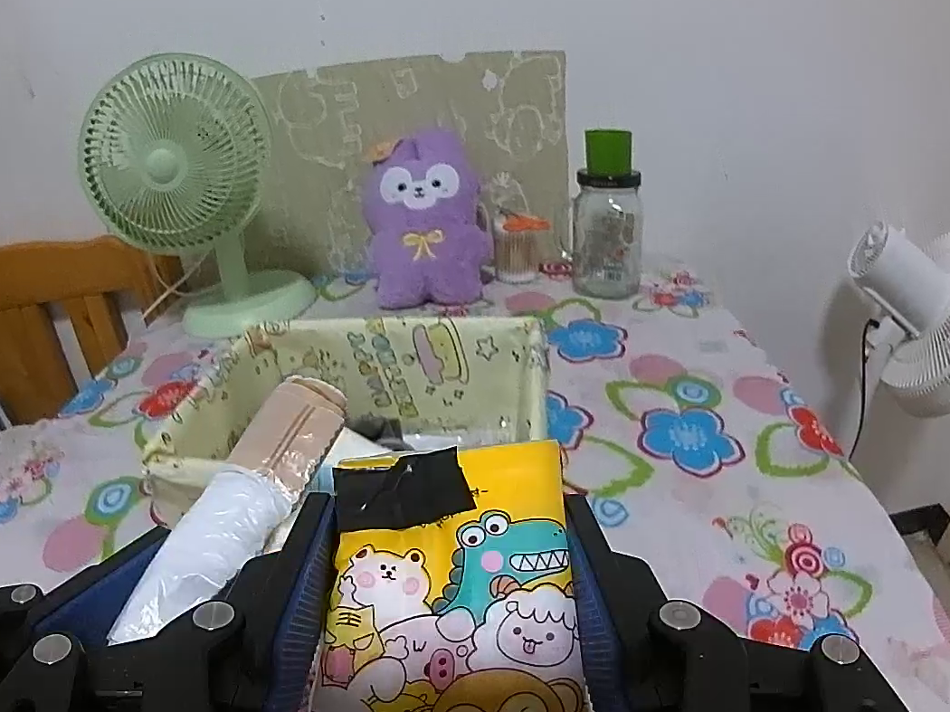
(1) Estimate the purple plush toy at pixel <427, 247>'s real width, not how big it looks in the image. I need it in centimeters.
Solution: 12.3 cm
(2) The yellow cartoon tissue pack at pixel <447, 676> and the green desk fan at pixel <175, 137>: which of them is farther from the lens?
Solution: the green desk fan
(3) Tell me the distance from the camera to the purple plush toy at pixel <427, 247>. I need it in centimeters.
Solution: 59.5 cm
